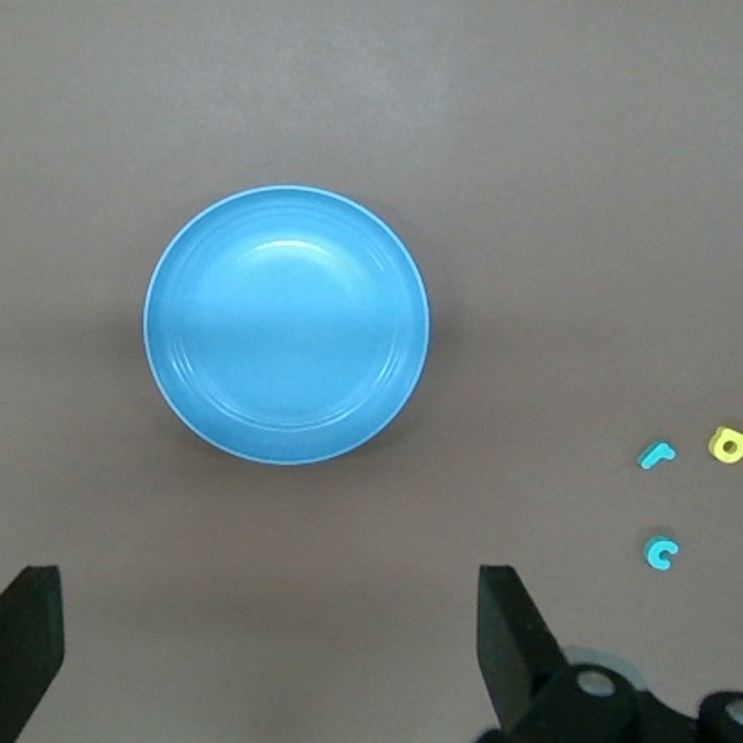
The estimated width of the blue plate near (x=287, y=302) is 8 inches.
